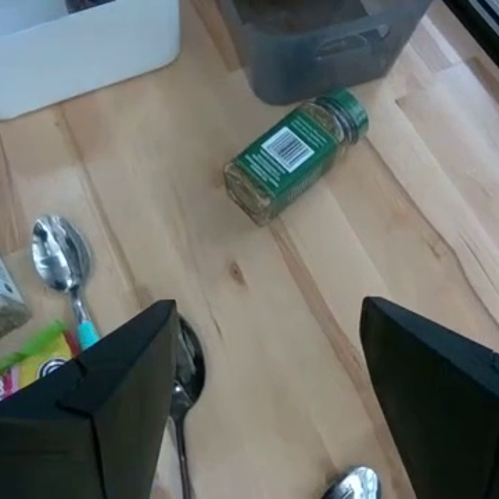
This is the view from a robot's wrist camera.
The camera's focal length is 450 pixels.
Question: What's the physical length of the green spice jar at (276,168)?
Answer: It comes to about 0.112 m.

Question: Is the breadth of the green spice jar at (276,168) smaller than 0.03 m?
Answer: no

Question: How far away does the green spice jar at (276,168) sit from the point where this was shot?
Answer: 0.304 m from the camera.

Question: What's the depth of the silver spoon at (190,355) in this frame?
Answer: It's about 0.288 m away.

